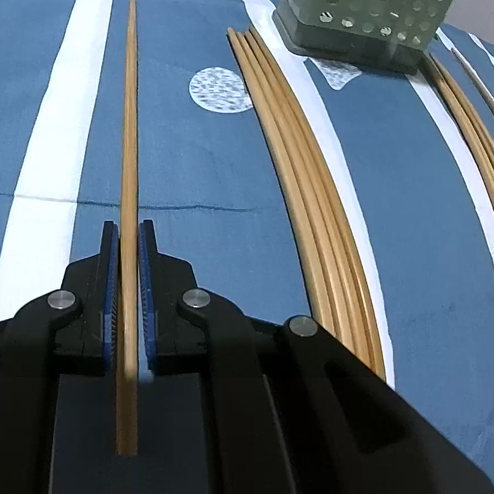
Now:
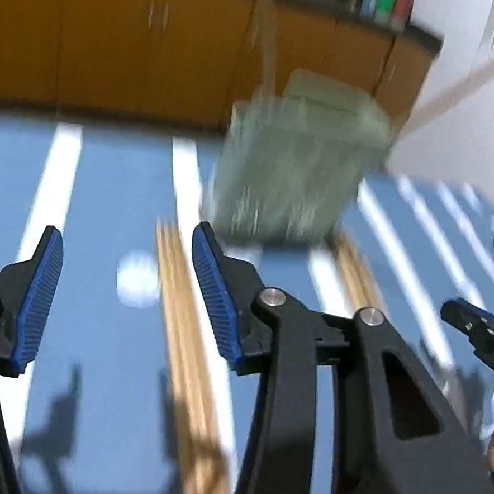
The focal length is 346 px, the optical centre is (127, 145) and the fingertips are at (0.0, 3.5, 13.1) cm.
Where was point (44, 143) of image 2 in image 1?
out of view
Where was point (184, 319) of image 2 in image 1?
[291, 132]
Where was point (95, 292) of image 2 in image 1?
[168, 116]
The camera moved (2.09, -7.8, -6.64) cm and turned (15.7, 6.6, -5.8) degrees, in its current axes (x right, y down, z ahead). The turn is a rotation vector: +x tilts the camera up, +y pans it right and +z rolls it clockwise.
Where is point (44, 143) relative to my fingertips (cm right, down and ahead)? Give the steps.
In image 1: out of view, so can't triangulate
Estimated depth ≈ 37.2 cm
Right of the camera ≈ -9.2 cm
Down from the camera ≈ -0.2 cm
Offset = (right, down, depth) - fingertips = (-9.2, -0.2, 37.2) - (0.0, 3.5, 13.1) = (-9.2, -3.7, 24.1) cm
If I closed now, would that point be between the fingertips? no
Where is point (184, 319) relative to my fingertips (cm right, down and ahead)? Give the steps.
In image 1: (291, 132)
Lens distortion: too large to triangulate
Estimated depth ≈ 22.9 cm
Right of the camera ≈ 4.2 cm
Down from the camera ≈ 12.9 cm
Offset = (right, down, depth) - fingertips = (4.2, 12.9, 22.9) - (0.0, 3.5, 13.1) = (4.2, 9.4, 9.8) cm
If I closed now, would that point be between the fingertips? no
